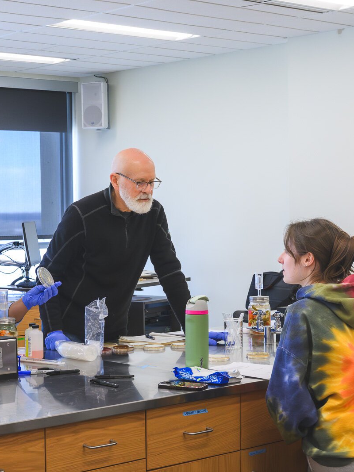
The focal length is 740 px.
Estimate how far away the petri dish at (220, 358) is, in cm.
256.4
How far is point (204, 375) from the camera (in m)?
2.219
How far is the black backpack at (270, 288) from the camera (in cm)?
498.0
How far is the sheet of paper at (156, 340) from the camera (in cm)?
300.2
